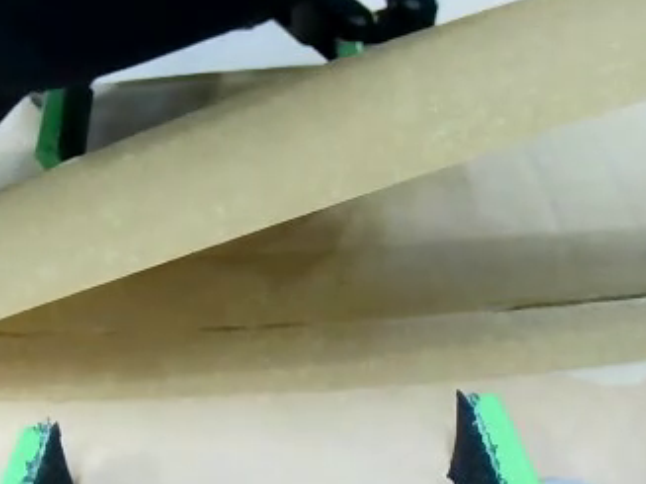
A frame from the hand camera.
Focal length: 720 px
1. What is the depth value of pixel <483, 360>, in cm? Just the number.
18.3
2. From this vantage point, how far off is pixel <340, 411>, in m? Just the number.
0.158
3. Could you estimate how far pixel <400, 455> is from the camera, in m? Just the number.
0.149
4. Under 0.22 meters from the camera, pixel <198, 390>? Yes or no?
Yes
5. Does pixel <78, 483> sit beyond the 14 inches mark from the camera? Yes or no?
No
